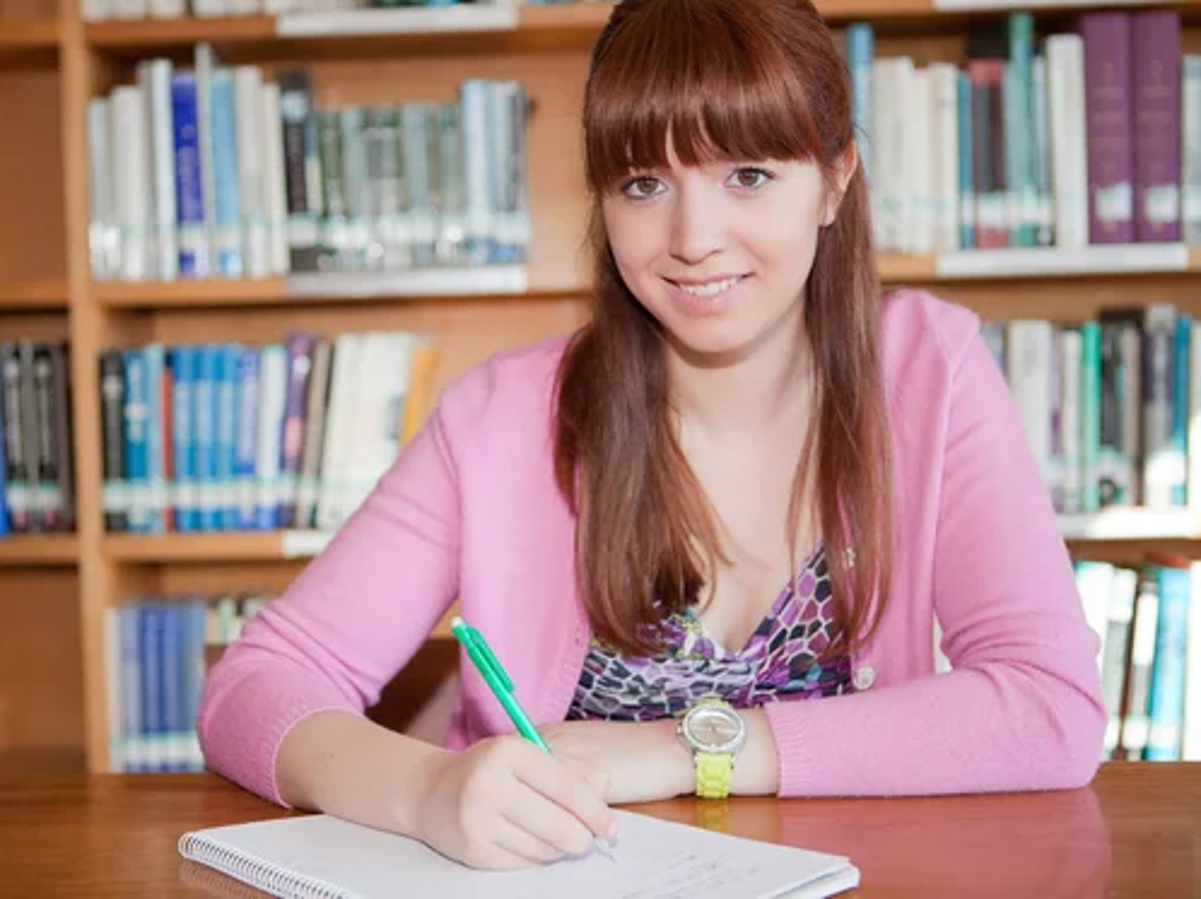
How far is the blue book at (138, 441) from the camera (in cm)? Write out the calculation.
Edge pixels: (134, 350), (137, 532)
Real size ≈ 29.5 cm
Size in pixels = √((137 - 134)² + (532 - 350)²) = 182 px
Focal length ≈ 1550 px
Depth = focal length × real size / size in pixels = 1550 × 29.5 / 182 = 251.2 cm
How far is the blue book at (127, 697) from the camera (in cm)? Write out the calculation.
Edge pixels: (127, 604), (126, 771)
Real size ≈ 27.4 cm
Size in pixels = √((127 - 126)² + (771 - 604)²) = 167 px
Depth = focal length × real size / size in pixels = 1550 × 27.4 / 167 = 254.3 cm
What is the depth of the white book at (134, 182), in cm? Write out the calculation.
Edge pixels: (127, 86), (136, 280)
Real size ≈ 31.3 cm
Size in pixels = √((136 - 127)² + (280 - 86)²) = 194 px
Depth = focal length × real size / size in pixels = 1550 × 31.3 / 194 = 250.1 cm
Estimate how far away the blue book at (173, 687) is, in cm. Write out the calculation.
Edge pixels: (172, 603), (172, 771)
Real size ≈ 27.6 cm
Size in pixels = 771 - 603 = 168 px
Depth = focal length × real size / size in pixels = 1550 × 27.6 / 168 = 254.6 cm
